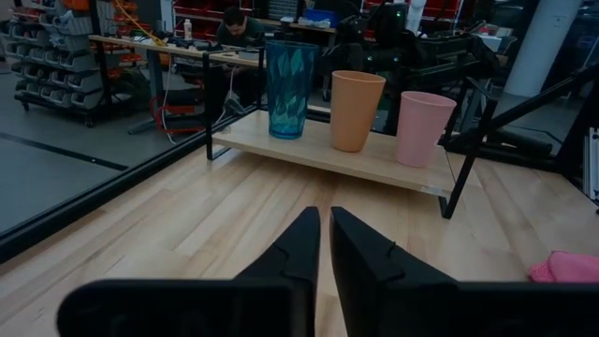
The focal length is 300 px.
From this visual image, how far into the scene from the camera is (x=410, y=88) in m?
0.64

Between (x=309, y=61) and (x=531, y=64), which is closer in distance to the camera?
(x=309, y=61)

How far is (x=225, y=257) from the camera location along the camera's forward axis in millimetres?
328

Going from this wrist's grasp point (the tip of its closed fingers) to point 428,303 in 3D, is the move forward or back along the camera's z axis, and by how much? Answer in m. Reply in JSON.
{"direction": "back", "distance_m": 0.065}

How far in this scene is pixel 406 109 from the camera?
18.15 inches

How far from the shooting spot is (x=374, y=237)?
79 mm

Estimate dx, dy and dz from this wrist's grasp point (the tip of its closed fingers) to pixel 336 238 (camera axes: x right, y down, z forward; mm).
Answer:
(1, 2, -14)

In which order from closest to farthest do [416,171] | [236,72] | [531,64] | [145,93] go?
[416,171]
[236,72]
[145,93]
[531,64]

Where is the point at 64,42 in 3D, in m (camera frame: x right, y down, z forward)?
(-1.903, -1.034, 2.401)

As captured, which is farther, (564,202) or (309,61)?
(564,202)

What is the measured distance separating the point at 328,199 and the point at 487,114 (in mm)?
238

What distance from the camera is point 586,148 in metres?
0.61

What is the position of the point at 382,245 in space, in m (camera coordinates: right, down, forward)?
(0.020, 0.018, 0.074)

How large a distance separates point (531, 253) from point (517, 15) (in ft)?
15.73

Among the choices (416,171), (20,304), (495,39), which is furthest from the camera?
(495,39)

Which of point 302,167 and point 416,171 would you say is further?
point 302,167

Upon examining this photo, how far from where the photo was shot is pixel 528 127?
3.34m

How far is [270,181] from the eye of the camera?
1.604 feet

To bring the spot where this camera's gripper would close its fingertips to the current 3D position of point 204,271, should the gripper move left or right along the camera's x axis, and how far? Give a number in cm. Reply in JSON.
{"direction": "left", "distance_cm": 10.9}

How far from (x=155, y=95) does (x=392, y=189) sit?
9.223 ft

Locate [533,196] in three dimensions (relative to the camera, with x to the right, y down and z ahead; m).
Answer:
(0.425, 0.045, 0.549)

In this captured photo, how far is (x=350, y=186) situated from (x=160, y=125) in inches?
101.97

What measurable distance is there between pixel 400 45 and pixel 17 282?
2.190 feet

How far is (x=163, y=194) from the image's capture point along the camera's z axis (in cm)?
42.3

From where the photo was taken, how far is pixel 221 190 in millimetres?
447

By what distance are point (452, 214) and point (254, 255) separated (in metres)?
0.30

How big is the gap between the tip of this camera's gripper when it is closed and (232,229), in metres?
0.28
